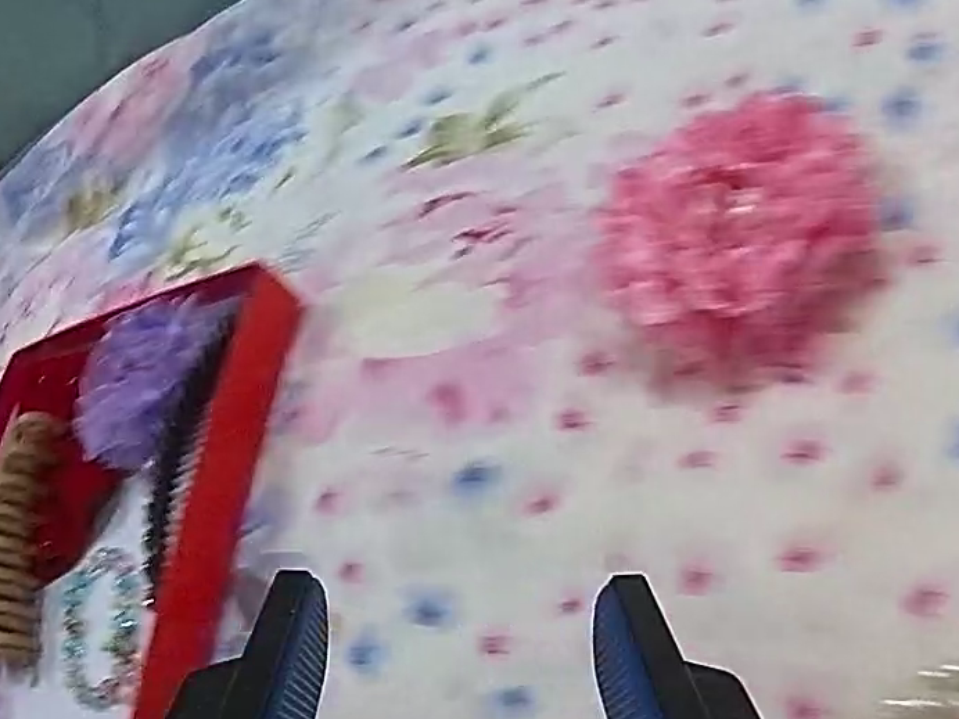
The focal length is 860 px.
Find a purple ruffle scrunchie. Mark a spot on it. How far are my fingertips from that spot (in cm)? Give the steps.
Where the fingertips would meet: at (452, 611), depth ≈ 12.9 cm
Purple ruffle scrunchie: at (148, 352), depth ≈ 35.0 cm
Ahead = object depth − fingertip depth = 35.0 − 12.9 = 22.1 cm
Right of the fingertips ≈ -12.8 cm
Down from the fingertips ≈ -4.6 cm
Distance = √(ahead² + right² + down²) = √(22.1² + (-12.8)² + (-4.6)²) = 26.0 cm
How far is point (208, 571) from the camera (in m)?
0.292
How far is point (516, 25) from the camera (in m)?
0.389
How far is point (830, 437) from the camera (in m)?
0.202
